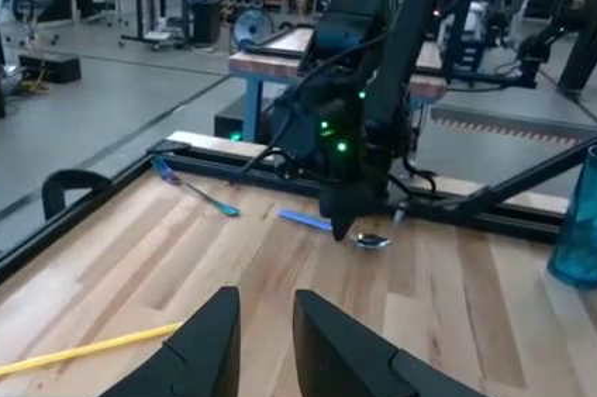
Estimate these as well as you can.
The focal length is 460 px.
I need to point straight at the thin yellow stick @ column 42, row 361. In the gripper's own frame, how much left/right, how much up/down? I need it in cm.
20.5 cm left, 22.5 cm down.
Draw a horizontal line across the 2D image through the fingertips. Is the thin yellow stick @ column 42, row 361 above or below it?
Below.
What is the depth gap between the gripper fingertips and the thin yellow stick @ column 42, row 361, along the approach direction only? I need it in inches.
Approx. 11.6 in.
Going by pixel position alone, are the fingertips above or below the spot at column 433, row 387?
Above.
